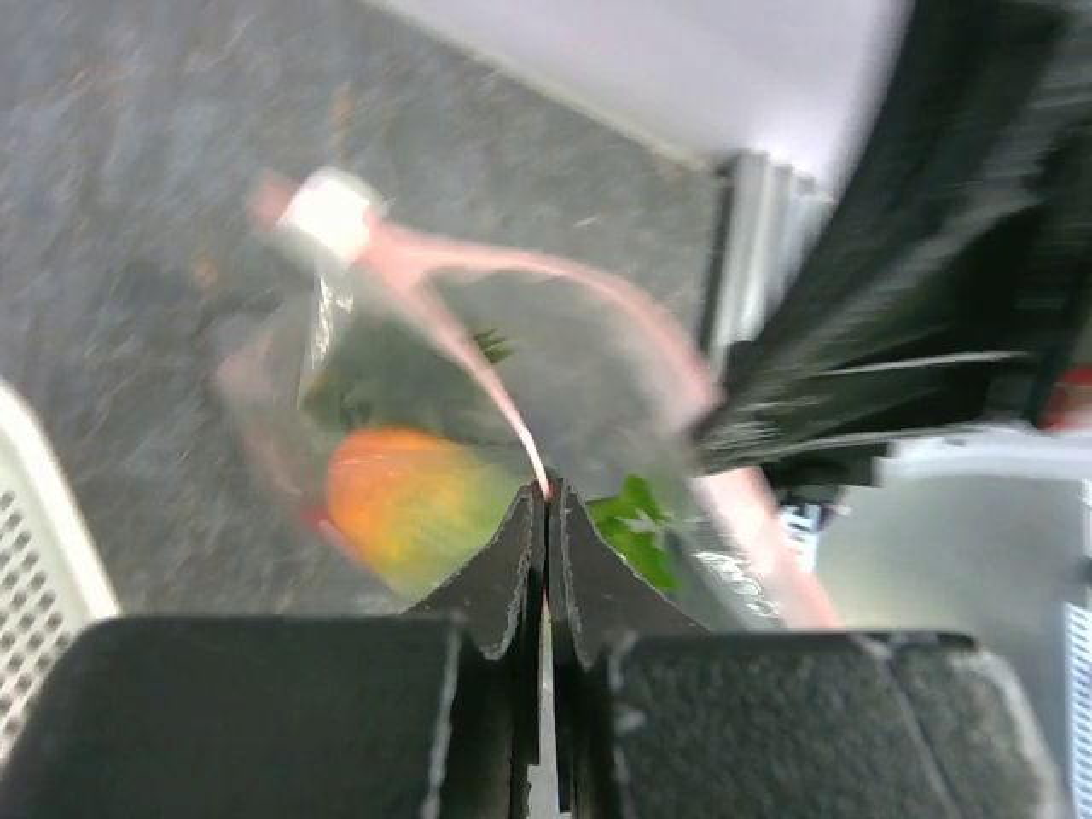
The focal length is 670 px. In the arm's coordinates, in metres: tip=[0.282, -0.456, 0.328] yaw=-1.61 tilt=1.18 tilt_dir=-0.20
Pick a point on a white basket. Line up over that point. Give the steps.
White basket: pixel (55, 587)
Where the gripper would land: (380, 562)
Gap right in the picture ≈ -0.174 m
Gap up in the picture ≈ -0.017 m
Picture right, in the arm's axes = (cos(yaw), sin(yaw)) = (cos(-1.61), sin(-1.61)) = (-0.039, -0.999)
Picture up, in the arm's axes = (-sin(yaw), cos(yaw)) = (0.999, -0.039)
Move = gap right × picture right + gap up × picture up = -0.174 × (-0.039, -0.999) + (-0.017) × (0.999, -0.039) = (-0.010, 0.174) m
Goal = tip + move = (0.282, -0.456) + (-0.010, 0.174) = (0.272, -0.282) m
Distance to move = √((-0.010)² + 0.174²) = 0.174 m
Lined up already (within 0.02 m)? 0.174 ≥ 0.02, so no
